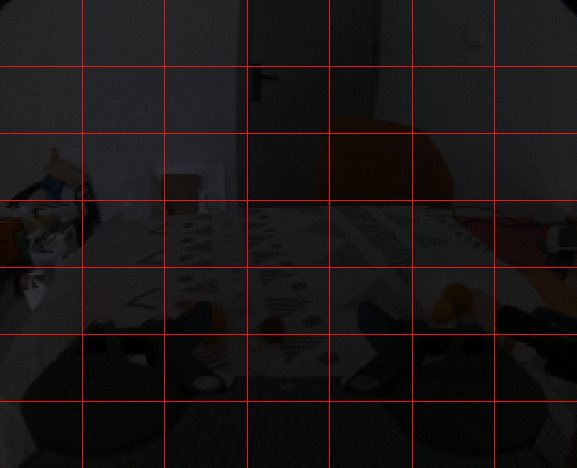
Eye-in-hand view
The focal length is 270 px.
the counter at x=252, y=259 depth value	0.337 meters
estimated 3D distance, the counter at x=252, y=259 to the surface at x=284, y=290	0.071 meters
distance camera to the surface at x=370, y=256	0.356 meters
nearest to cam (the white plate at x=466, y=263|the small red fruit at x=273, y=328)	The small red fruit
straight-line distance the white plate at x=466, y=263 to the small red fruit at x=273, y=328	0.274 meters
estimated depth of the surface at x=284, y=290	0.287 meters
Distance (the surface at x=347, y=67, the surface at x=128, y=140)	1.424 meters
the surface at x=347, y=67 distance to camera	1.386 meters
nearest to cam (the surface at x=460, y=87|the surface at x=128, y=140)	The surface at x=460, y=87
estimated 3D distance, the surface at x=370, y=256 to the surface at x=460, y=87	1.047 meters
